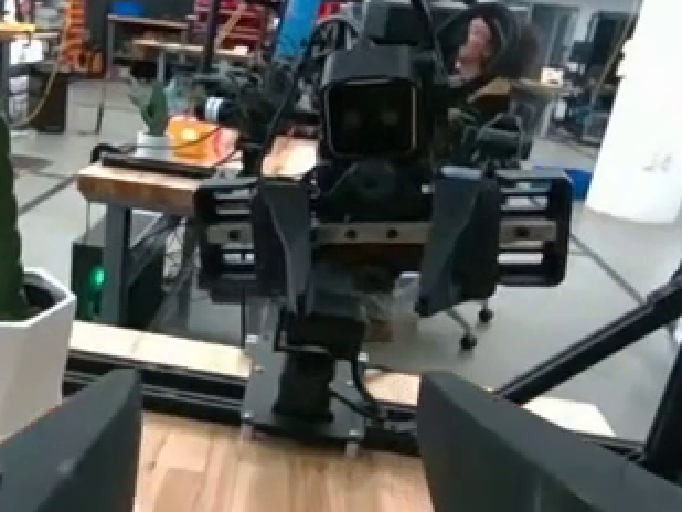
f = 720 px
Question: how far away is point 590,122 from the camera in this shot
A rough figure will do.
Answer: 553 centimeters

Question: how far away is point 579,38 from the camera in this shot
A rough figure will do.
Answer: 523 centimeters

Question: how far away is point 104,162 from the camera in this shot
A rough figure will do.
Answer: 192 centimeters

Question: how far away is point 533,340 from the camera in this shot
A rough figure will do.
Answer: 341 centimeters

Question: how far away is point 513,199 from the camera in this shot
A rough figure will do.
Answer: 38 centimeters

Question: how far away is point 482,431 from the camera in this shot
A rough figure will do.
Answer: 9 centimeters

